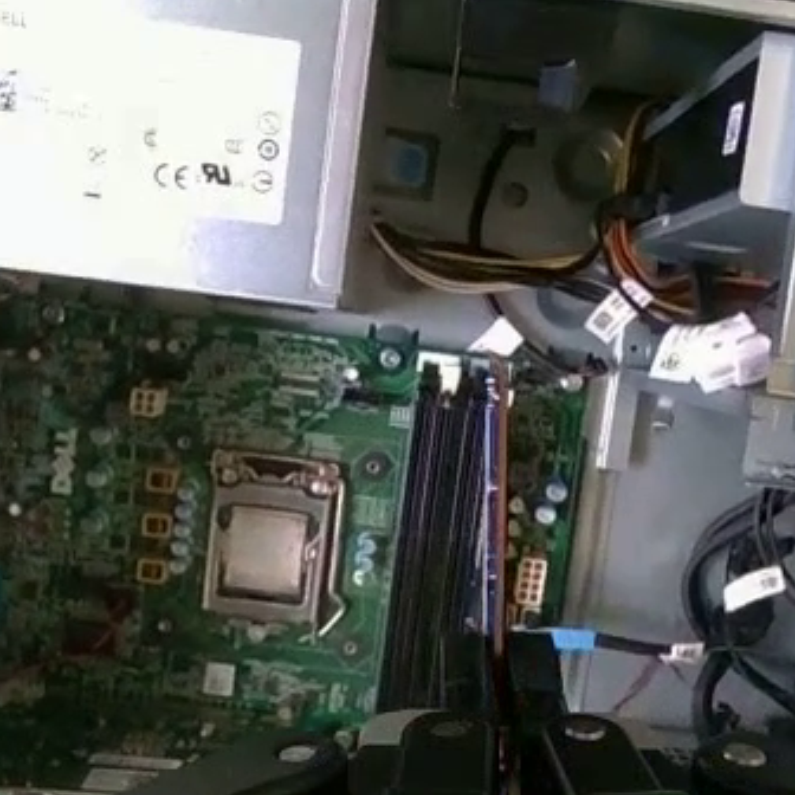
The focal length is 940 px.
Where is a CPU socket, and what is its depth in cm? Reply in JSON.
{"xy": [278, 505], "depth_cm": 36.9}
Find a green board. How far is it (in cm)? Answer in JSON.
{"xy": [173, 450], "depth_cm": 37.0}
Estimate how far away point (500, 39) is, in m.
0.220
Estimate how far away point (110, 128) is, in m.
0.219
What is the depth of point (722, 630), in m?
0.369
